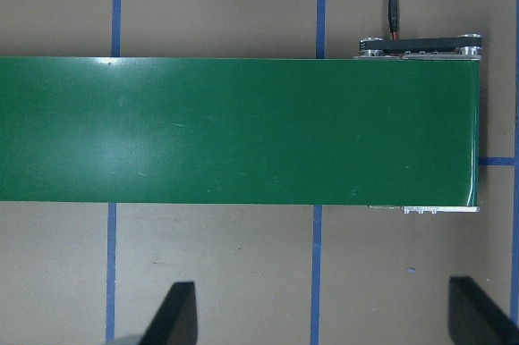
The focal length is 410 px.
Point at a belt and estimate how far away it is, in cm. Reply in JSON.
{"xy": [237, 130], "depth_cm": 41.9}
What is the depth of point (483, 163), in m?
0.485
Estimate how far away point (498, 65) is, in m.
0.483
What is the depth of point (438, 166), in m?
0.419
